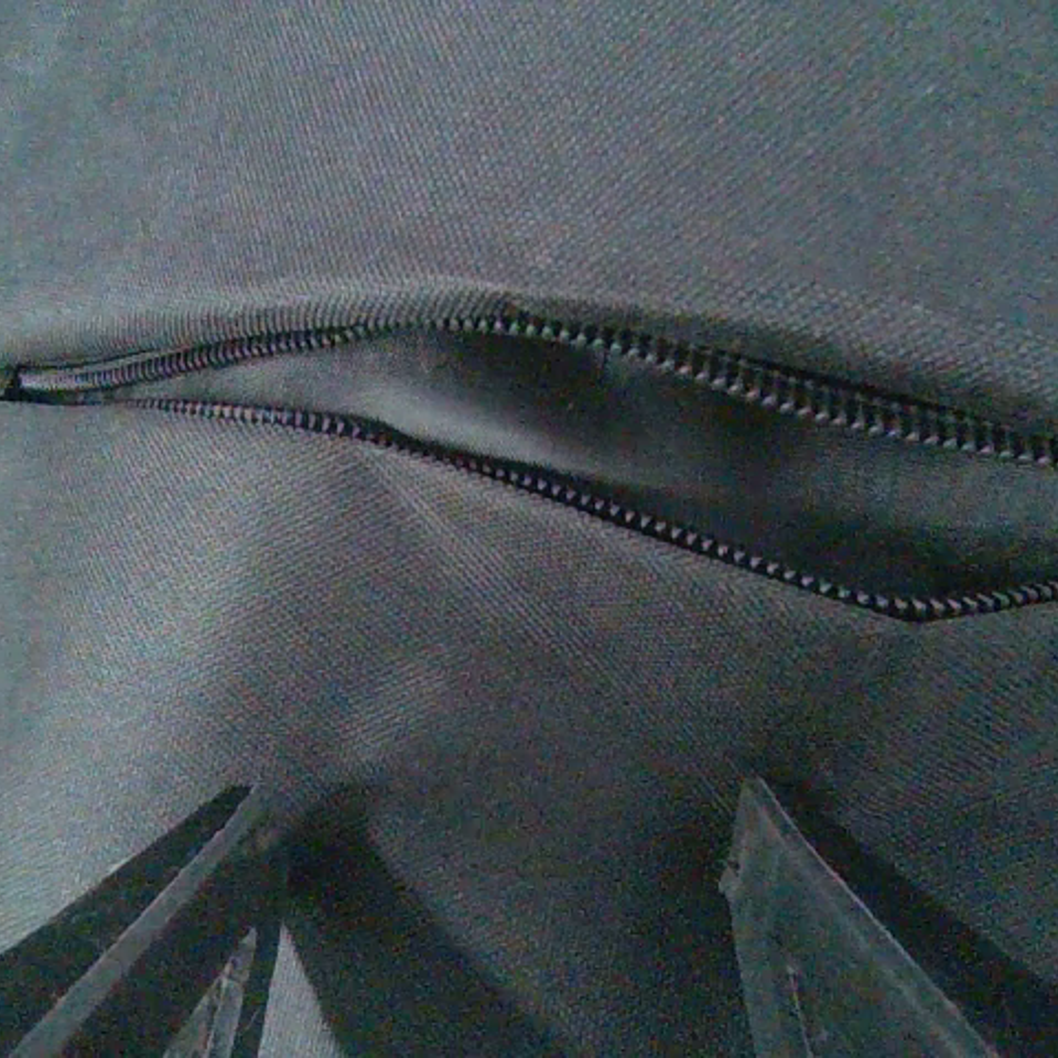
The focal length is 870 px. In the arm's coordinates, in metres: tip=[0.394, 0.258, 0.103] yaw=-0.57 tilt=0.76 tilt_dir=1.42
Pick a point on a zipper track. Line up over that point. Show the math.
Zipper track: pixel (549, 486)
Where the gripper would land: (510, 833)
Error right in the image ≈ 0.005 m
Error up in the image ≈ 0.038 m
Image right, in the arm's axes = (cos(yaw), sin(yaw)) = (cos(-0.57), sin(-0.57)) = (0.842, -0.540)
Image up, in the arm's axes = (-sin(yaw), cos(yaw)) = (0.540, 0.842)
Move = error right · image right + error up · image up = 0.005 · (0.842, -0.540) + 0.038 · (0.540, 0.842) = (0.025, 0.029) m
Target = tip + move = (0.394, 0.258) + (0.025, 0.029) = (0.419, 0.287) m
Length of the move = √(0.025² + 0.029²) = 0.038 m
Lined up already (within 0.02 m)? 0.038 ≥ 0.02, so no
